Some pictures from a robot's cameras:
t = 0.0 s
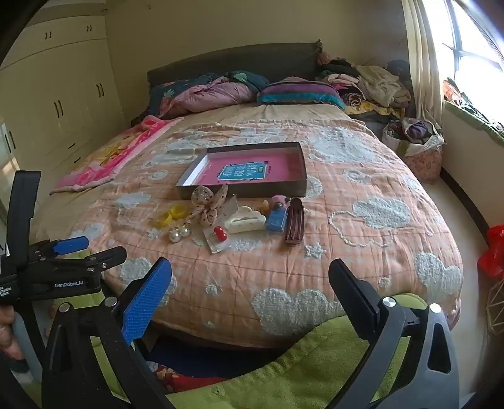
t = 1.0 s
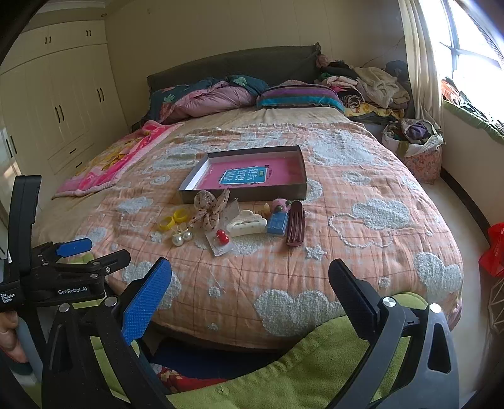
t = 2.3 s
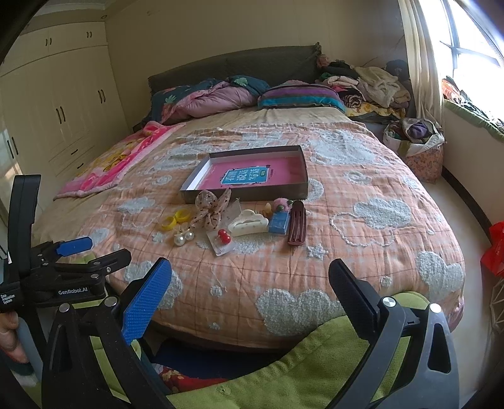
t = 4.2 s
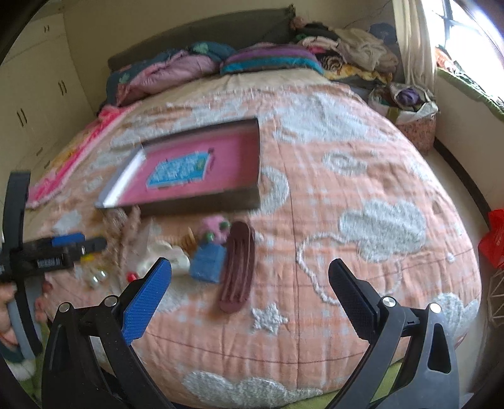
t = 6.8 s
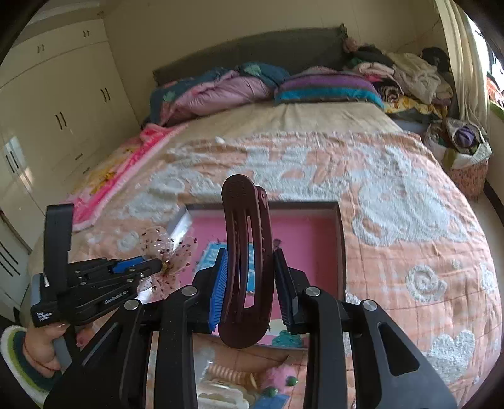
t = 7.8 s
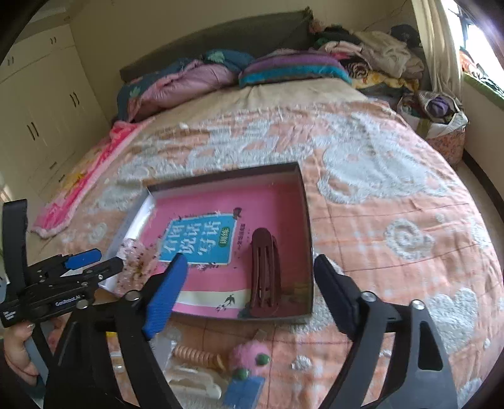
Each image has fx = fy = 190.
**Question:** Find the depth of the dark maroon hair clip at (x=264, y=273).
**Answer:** 20.7 cm

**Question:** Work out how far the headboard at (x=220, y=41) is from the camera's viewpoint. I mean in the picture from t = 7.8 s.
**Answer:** 133.1 cm

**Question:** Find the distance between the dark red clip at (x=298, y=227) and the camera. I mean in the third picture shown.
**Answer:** 35.1 cm

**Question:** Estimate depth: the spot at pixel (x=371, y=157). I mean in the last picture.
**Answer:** 31.5 cm

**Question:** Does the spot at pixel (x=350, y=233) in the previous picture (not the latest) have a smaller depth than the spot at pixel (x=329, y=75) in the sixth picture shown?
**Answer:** yes

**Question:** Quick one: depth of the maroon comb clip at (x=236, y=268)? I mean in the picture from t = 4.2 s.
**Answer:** 20.2 cm

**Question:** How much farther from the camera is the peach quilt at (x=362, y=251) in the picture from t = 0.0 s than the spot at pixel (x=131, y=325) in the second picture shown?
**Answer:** 22.1 cm

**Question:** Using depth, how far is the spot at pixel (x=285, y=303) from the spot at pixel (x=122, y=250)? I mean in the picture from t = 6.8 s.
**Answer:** 44.1 cm

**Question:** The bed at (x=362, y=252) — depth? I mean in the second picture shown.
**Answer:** 28.8 cm

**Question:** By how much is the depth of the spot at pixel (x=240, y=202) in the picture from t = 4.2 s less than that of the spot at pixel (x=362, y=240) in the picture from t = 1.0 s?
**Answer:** 5.7 cm

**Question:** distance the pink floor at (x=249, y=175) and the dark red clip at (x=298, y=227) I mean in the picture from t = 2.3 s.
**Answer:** 23.2 cm

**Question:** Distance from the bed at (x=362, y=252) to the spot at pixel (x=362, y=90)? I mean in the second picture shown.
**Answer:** 174.6 cm

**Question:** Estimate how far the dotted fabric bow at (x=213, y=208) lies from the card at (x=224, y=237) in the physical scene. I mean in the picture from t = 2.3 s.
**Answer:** 7.7 cm

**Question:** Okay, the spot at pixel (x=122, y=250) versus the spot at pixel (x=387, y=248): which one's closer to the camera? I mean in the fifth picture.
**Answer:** the spot at pixel (x=387, y=248)

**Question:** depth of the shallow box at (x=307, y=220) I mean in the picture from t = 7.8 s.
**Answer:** 21.6 cm

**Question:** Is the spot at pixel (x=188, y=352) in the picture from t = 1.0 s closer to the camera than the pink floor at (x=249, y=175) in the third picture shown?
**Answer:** yes

